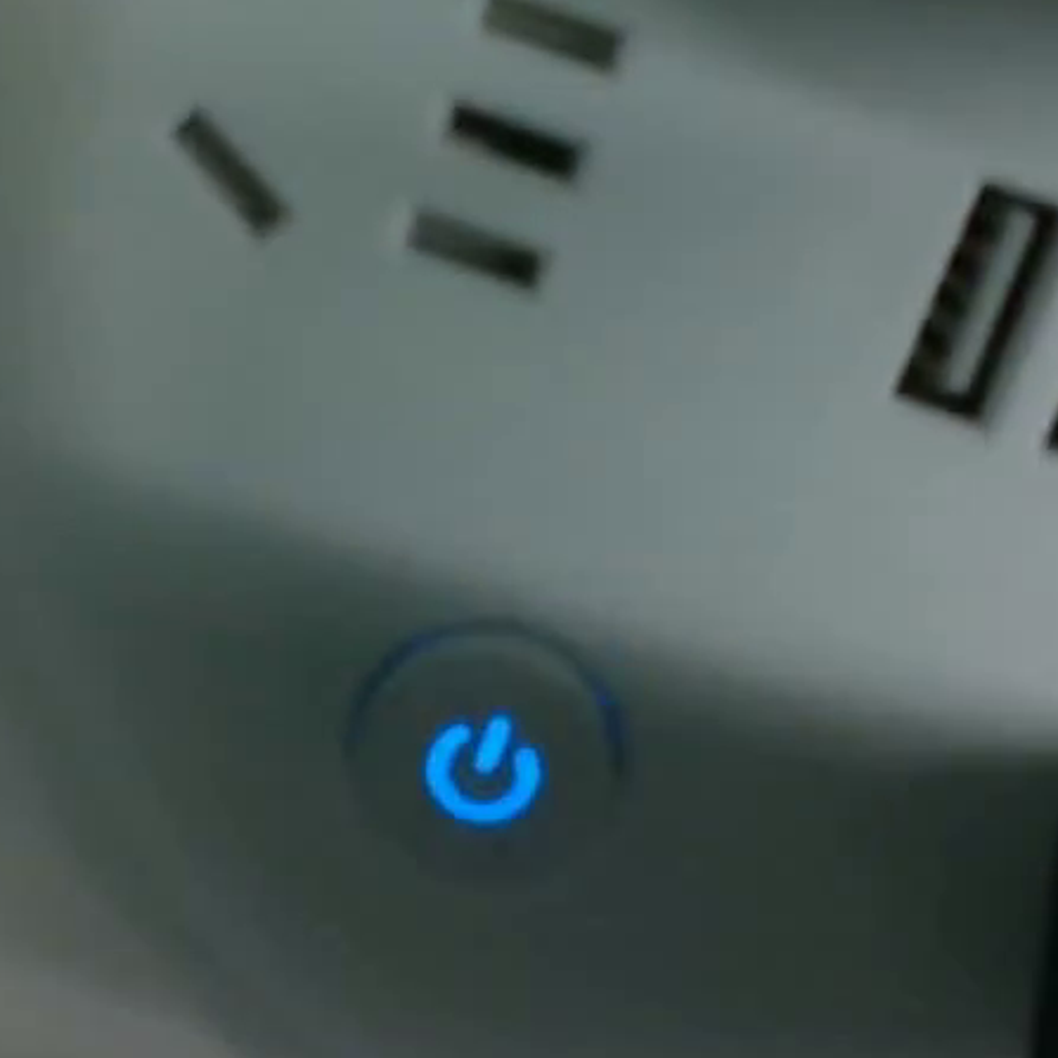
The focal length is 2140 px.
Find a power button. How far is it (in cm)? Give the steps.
Pixel: (488, 720)
Endpoints: (349, 751), (621, 751)
Size in pixels = 621 - 349 = 272 px
Actual size ≈ 1.6 cm
Distance from the camera = focal length · actual size / size in pixels = 2140 · 1.6 / 272 = 12.6 cm
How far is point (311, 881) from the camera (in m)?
0.129
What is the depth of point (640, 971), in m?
0.128
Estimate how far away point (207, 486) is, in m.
0.123
